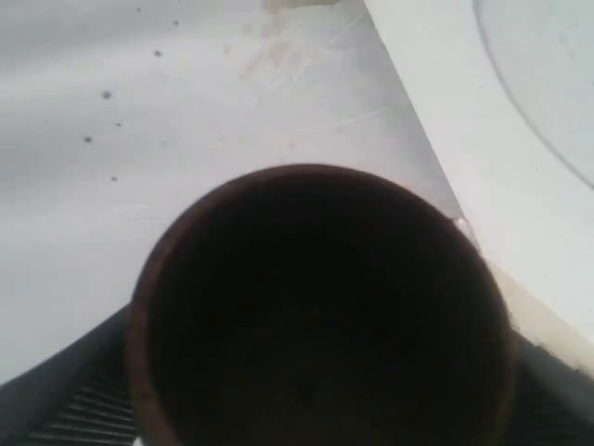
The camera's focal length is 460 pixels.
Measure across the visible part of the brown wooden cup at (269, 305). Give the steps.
True size ≈ 7.0 cm
Opposite edges: (132, 305), (504, 305)
Size in pixels = 504 - 132 = 372 px
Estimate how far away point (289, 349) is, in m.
0.130
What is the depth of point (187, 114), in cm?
59.8
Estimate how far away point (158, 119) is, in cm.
58.9
